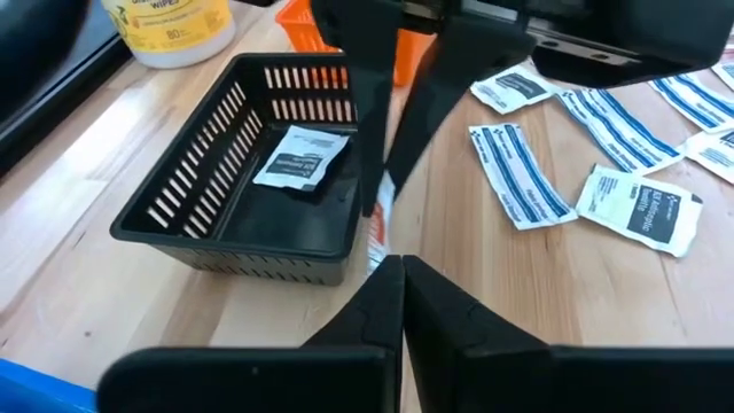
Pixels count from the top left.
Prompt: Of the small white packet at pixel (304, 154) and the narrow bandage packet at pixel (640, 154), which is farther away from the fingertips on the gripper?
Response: narrow bandage packet

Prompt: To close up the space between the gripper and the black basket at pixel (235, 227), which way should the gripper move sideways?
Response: left

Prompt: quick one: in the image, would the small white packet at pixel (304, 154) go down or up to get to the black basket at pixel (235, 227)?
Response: down

